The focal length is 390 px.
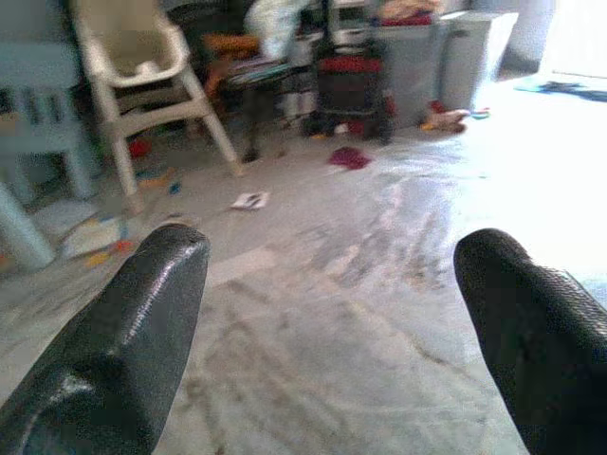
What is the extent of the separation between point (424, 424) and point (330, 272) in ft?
1.79

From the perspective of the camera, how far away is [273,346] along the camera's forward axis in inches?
42.13

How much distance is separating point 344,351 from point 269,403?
23.7 cm

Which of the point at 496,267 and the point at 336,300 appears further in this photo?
the point at 336,300

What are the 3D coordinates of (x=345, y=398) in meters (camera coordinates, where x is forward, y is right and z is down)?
(0.937, 0.090, 0.414)

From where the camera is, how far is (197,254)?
0.305ft

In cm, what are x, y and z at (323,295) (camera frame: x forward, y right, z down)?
(121.4, 4.8, 21.2)

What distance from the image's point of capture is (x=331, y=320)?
113.0 centimetres

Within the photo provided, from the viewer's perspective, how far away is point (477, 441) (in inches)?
33.47

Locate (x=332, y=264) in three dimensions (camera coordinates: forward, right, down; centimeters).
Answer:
(133.0, 8.2, 12.8)

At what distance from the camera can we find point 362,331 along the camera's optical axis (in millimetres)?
1094

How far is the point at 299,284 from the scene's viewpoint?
126.0cm

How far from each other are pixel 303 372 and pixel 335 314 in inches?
8.29

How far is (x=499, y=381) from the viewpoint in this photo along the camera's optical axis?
0.273 feet

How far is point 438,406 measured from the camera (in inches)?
35.90

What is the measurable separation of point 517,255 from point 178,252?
0.235 feet

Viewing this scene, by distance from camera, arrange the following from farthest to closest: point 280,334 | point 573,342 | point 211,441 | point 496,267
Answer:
point 280,334 → point 211,441 → point 496,267 → point 573,342

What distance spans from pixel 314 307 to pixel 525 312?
112.5 cm

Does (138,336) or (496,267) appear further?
(496,267)

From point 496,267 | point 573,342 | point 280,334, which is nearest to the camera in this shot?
point 573,342

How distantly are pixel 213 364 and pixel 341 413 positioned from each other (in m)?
0.36

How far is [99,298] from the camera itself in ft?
0.23
